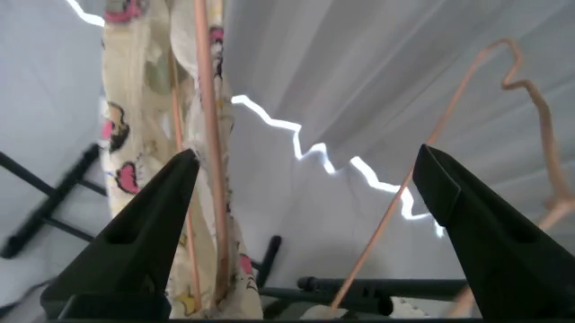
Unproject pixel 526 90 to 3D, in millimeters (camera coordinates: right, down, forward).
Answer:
(618, -179, 728)

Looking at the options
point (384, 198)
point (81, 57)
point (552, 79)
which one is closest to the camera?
point (552, 79)

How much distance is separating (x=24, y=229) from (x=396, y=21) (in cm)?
118.6

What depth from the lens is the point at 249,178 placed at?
1.160 metres

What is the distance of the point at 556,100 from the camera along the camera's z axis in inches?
28.38

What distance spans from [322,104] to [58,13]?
1.103 meters

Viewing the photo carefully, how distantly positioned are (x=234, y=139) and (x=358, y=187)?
1.944 feet

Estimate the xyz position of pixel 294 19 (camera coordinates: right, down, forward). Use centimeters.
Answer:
(2.8, -40.7, 83.2)

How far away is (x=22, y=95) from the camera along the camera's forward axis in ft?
3.264

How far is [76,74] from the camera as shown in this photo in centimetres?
107.9

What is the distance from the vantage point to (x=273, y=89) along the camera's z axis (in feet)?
3.667

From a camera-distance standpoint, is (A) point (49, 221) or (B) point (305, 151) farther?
(B) point (305, 151)

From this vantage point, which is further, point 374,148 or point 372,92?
point 374,148

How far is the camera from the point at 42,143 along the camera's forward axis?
965mm

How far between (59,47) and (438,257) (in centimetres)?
183.9

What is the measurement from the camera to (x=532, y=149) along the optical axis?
0.868m

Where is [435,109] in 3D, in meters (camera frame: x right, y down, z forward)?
(0.466, -0.156, 0.888)

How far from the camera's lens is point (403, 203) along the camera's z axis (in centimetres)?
137.0

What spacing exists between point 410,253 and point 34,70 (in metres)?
1.670

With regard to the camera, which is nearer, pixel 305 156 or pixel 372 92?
pixel 372 92

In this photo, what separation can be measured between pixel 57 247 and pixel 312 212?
2.865 ft

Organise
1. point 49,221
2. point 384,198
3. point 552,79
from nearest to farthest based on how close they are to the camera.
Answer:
point 552,79
point 49,221
point 384,198

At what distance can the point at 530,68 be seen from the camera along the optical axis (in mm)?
682
